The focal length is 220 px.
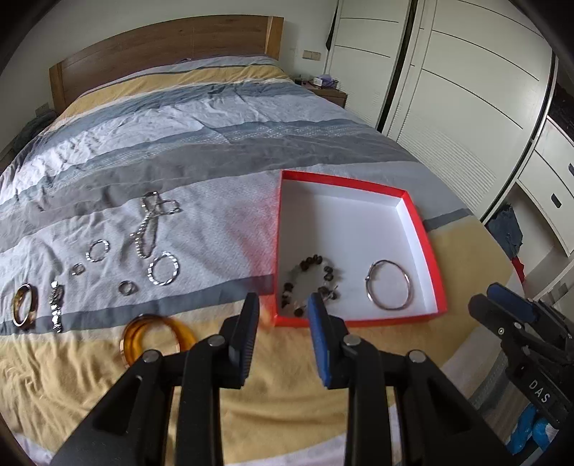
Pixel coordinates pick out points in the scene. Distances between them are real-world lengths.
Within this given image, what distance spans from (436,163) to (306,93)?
0.808 metres

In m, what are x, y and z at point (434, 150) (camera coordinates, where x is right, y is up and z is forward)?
(0.851, 0.514, 0.952)

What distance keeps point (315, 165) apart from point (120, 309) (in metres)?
0.382

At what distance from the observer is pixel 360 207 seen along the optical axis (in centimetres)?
32.8

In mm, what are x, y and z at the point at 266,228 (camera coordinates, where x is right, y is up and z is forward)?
(-22, 17, 285)

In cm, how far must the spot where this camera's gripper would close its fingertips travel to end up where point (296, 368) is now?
9.9

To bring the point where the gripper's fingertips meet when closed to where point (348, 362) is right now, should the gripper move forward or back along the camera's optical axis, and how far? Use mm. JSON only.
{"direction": "back", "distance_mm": 63}

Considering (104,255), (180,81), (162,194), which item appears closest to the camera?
(104,255)

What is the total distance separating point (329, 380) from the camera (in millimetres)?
62

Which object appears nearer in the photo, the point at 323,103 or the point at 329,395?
the point at 329,395

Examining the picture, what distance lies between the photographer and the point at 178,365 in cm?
6.4

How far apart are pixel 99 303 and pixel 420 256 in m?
0.423

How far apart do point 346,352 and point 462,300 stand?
299 millimetres

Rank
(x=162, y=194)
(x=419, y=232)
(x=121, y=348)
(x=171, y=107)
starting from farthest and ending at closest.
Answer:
(x=171, y=107) → (x=162, y=194) → (x=419, y=232) → (x=121, y=348)

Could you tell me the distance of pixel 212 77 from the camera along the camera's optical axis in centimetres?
93.7

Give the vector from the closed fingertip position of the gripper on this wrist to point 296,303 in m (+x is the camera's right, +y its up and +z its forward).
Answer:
(0.014, -0.030, 0.096)

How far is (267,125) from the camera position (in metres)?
0.512

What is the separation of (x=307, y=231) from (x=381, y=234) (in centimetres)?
11.3

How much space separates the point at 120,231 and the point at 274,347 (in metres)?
0.261

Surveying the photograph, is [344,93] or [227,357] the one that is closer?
[227,357]

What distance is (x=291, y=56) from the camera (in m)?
1.364

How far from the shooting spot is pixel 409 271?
10.65 inches

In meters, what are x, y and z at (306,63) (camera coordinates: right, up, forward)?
(0.193, 1.552, 1.460)

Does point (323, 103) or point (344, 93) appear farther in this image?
point (344, 93)

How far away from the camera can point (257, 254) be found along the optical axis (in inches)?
10.08

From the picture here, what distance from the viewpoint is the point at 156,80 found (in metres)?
0.827

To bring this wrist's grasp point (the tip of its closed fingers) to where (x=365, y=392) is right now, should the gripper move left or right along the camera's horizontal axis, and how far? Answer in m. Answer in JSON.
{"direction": "right", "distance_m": 0.024}
